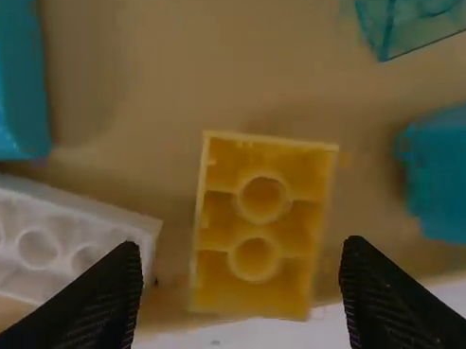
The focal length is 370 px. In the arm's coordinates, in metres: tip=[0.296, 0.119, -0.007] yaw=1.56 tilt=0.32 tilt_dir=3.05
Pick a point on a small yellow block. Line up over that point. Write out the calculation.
Small yellow block: at (258, 250)
Spot straight below the gripper: (243, 259)
Error right in the image ≈ 0.003 m
Error up in the image ≈ 0.005 m
Image right, in the arm's axes = (cos(yaw), sin(yaw)) = (cos(1.56), sin(1.56)) = (0.011, 1.000)
Image up, in the arm's axes = (-sin(yaw), cos(yaw)) = (-1.000, 0.011)
Move = error right × image right + error up × image up = 0.003 × (0.011, 1.000) + 0.005 × (-1.000, 0.011) = (-0.005, 0.003) m
Target = tip + move = (0.296, 0.119) + (-0.005, 0.003) = (0.291, 0.122) m
Distance to move = √((-0.005)² + 0.003²) = 0.006 m
Lined up before the move (within 0.02 m)? 0.006 < 0.02, so yes
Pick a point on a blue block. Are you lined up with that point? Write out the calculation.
Blue block: at (21, 55)
Spot straight below the gripper: (243, 259)
Error right in the image ≈ -0.058 m
Error up in the image ≈ 0.052 m
Image right, in the arm's axes = (cos(yaw), sin(yaw)) = (cos(1.56), sin(1.56)) = (0.011, 1.000)
Image up, in the arm's axes = (-sin(yaw), cos(yaw)) = (-1.000, 0.011)
Move = error right × image right + error up × image up = -0.058 × (0.011, 1.000) + 0.052 × (-1.000, 0.011) = (-0.053, -0.057) m
Target = tip + move = (0.296, 0.119) + (-0.053, -0.057) = (0.243, 0.062) m
Distance to move = √((-0.053)² + (-0.057)²) = 0.078 m
Lined up (within 0.02 m)? 0.078 ≥ 0.02, so no
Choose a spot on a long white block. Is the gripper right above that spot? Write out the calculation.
Long white block: at (34, 248)
Spot straight below the gripper: (243, 259)
Error right in the image ≈ -0.062 m
Error up in the image ≈ -0.004 m
Image right, in the arm's axes = (cos(yaw), sin(yaw)) = (cos(1.56), sin(1.56)) = (0.011, 1.000)
Image up, in the arm's axes = (-sin(yaw), cos(yaw)) = (-1.000, 0.011)
Move = error right × image right + error up × image up = -0.062 × (0.011, 1.000) + (-0.004) × (-1.000, 0.011) = (0.003, -0.062) m
Target = tip + move = (0.296, 0.119) + (0.003, -0.062) = (0.299, 0.057) m
Distance to move = √(0.003² + (-0.062)²) = 0.062 m
Lined up (within 0.02 m)? 0.062 ≥ 0.02, so no
